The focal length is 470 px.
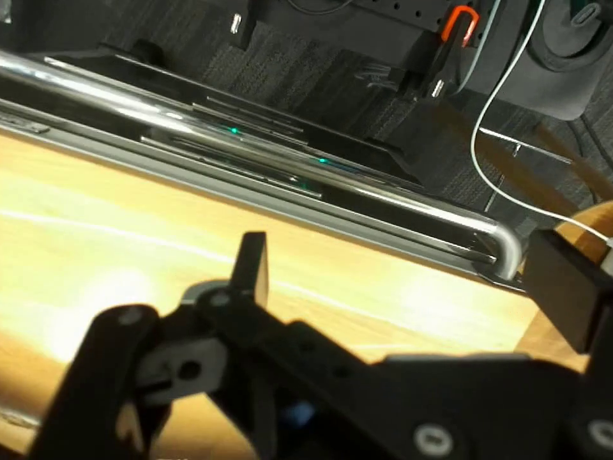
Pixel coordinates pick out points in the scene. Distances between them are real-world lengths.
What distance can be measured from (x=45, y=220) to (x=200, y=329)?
0.391m

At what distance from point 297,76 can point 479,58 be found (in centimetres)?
78.2

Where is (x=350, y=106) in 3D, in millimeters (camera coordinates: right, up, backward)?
(121, 342, -1282)

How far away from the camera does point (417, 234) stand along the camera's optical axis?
1.658 ft

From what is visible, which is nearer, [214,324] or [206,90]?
[214,324]

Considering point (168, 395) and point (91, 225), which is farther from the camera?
point (91, 225)

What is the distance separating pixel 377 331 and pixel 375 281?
62mm

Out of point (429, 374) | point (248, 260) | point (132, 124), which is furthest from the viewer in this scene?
point (132, 124)

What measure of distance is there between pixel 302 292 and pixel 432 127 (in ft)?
3.219

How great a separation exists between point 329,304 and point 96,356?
398mm

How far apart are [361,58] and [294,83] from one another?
18.8 cm

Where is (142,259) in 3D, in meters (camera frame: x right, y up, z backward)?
(-0.158, -0.029, -0.457)

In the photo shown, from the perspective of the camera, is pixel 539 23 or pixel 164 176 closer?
pixel 164 176

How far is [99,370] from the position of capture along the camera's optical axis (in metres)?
0.092

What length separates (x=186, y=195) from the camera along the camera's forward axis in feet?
1.423

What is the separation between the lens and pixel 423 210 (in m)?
0.471

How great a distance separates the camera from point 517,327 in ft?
1.654

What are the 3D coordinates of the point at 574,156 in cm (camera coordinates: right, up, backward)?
(62.4, 17.2, -106.1)

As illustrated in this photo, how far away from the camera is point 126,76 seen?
0.859 metres

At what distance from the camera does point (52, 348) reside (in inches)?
19.40

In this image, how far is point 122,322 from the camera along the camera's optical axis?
0.107m

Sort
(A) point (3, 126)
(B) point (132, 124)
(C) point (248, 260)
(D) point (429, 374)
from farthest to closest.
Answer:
(B) point (132, 124), (A) point (3, 126), (C) point (248, 260), (D) point (429, 374)

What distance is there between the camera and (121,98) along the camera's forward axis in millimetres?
419
